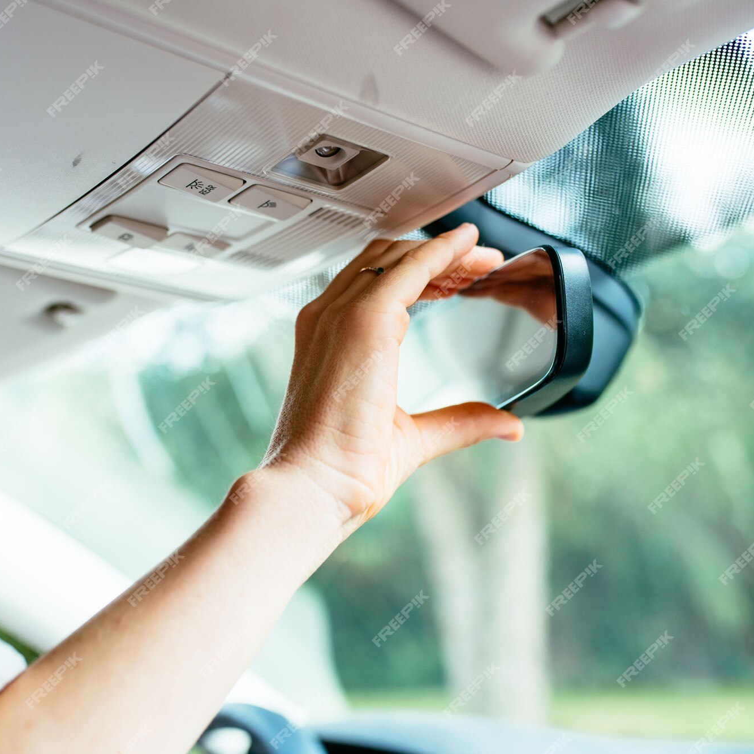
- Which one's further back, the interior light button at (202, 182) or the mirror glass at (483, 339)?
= mirror glass
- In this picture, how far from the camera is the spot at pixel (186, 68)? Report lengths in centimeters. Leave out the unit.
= 28.9
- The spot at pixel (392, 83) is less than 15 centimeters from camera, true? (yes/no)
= No.
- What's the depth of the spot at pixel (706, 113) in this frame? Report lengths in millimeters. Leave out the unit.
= 369
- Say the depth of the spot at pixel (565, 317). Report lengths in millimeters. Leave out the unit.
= 367
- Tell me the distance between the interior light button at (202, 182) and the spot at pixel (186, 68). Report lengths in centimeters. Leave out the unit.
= 7.6
